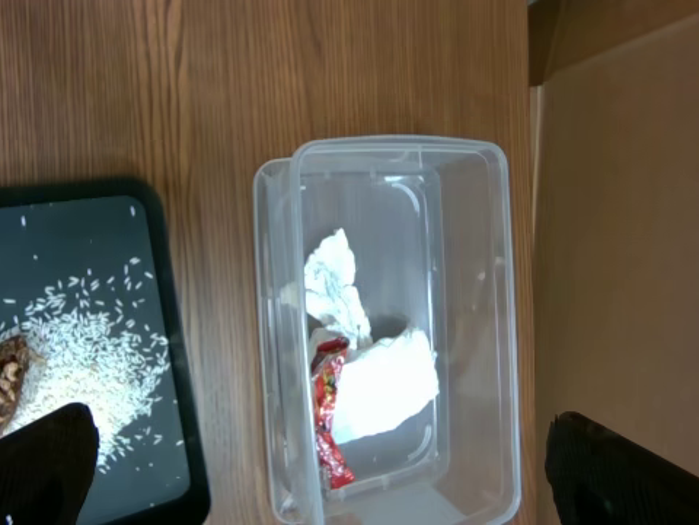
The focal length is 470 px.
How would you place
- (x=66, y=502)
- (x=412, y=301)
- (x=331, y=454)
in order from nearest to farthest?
(x=66, y=502), (x=331, y=454), (x=412, y=301)

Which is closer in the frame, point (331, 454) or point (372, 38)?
point (331, 454)

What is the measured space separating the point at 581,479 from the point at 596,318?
0.464 meters

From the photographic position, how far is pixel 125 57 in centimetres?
35.5

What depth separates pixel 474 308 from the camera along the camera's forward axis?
0.445m

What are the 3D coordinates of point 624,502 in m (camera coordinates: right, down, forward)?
(0.043, 0.037, 0.075)

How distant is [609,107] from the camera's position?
50.0cm

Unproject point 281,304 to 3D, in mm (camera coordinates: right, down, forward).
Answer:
(-55, 33, 380)

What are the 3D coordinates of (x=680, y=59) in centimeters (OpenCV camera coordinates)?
(30.0, -18.4, 44.1)

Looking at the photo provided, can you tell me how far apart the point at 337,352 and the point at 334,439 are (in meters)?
0.098

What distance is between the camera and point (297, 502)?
381 mm

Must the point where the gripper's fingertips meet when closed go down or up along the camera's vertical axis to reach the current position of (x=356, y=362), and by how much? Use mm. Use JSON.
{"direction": "down", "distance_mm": 51}

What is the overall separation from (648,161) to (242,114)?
0.381 m

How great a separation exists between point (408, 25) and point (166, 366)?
39.3cm

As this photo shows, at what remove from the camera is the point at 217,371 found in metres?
0.394

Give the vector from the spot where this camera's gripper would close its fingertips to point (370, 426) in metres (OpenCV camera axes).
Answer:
(0.025, 0.116, 0.338)

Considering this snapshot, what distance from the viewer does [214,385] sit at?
393 millimetres

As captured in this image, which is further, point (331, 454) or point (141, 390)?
point (331, 454)

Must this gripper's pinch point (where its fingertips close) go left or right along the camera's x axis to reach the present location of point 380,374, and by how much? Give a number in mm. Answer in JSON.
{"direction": "right", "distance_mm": 33}

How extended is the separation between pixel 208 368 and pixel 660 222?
425 millimetres

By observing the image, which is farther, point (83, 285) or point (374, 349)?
point (374, 349)

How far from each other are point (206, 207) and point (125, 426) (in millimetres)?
184

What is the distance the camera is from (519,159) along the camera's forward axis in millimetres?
545

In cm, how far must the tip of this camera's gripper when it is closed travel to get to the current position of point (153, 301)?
31.0

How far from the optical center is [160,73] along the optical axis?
1.205ft

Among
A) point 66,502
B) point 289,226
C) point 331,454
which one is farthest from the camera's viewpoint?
point 331,454

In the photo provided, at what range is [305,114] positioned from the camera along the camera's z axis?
1.393ft
